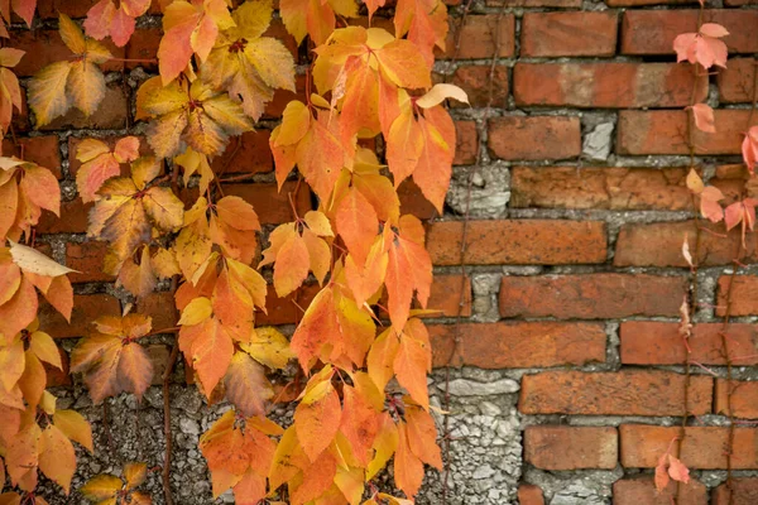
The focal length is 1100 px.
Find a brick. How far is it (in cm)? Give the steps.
Location: (614, 393)
Opposite edges: (521, 393), (710, 393)
Apparent size = 710 - 521 = 189 px
Real size: about 26.2 cm
Depth = focal length * real size / apparent size = 1100 * 26.2 / 189 = 152.5 cm
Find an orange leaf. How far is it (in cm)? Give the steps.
Location: (415, 361)
Opposite edges: (412, 320), (421, 405)
Apparent size = sqrt((421 - 412)^2 + (405 - 320)^2) = 85 px
Real size: about 10.6 cm
Depth = focal length * real size / apparent size = 1100 * 10.6 / 85 = 137.2 cm
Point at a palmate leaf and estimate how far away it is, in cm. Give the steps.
Location: (190, 118)
Opposite edges: (139, 106), (252, 128)
Apparent size = sqrt((252 - 139)^2 + (128 - 106)^2) = 115 px
Real size: about 13.8 cm
Depth = focal length * real size / apparent size = 1100 * 13.8 / 115 = 132.0 cm
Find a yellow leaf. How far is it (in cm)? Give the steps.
Location: (246, 385)
Opposite edges: (235, 352), (258, 414)
Apparent size = sqrt((258 - 235)^2 + (414 - 352)^2) = 66 px
Real size: about 8.3 cm
Depth = focal length * real size / apparent size = 1100 * 8.3 / 66 = 138.3 cm
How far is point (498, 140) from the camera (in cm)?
148.6
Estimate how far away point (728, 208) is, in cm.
147.9
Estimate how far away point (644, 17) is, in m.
1.460
